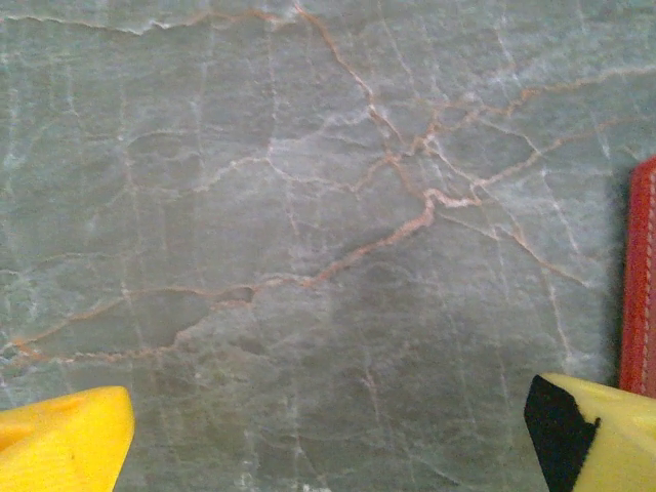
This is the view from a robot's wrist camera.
Need depth of the spot at pixel 125,161 from the camera.
0.116m

Say the depth of the spot at pixel 590,122.
0.104m

What's the distance to the spot at pixel 581,122 from the camera position?
0.104m

